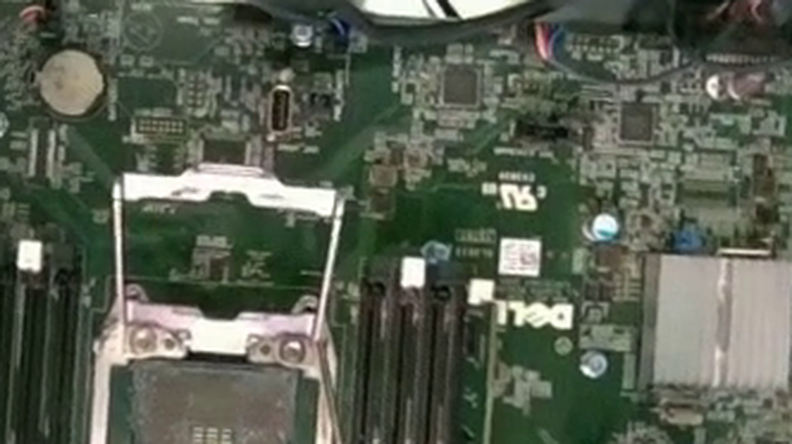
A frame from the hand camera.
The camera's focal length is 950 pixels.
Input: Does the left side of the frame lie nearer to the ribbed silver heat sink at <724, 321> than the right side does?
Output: No
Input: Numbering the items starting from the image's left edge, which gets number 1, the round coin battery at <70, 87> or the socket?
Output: The round coin battery
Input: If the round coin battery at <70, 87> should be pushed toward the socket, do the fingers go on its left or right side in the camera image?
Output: Left
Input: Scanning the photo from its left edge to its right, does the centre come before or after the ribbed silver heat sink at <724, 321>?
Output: Before
